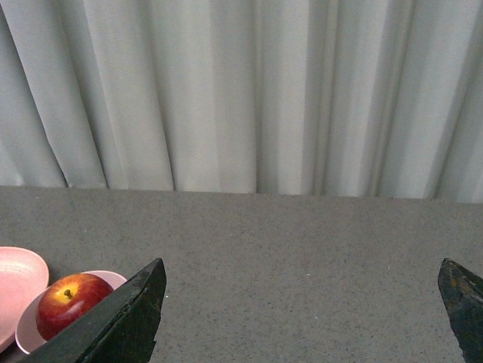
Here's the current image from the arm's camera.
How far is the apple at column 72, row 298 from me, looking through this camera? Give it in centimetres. 34.4 centimeters
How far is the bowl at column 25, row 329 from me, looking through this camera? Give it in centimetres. 37.0 centimeters
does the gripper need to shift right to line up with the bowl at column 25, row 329 no
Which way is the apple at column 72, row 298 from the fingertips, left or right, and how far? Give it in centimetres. left 21.3 centimeters
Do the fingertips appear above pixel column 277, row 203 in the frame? no
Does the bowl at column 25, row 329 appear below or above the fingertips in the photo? below
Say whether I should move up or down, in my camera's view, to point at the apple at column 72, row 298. down
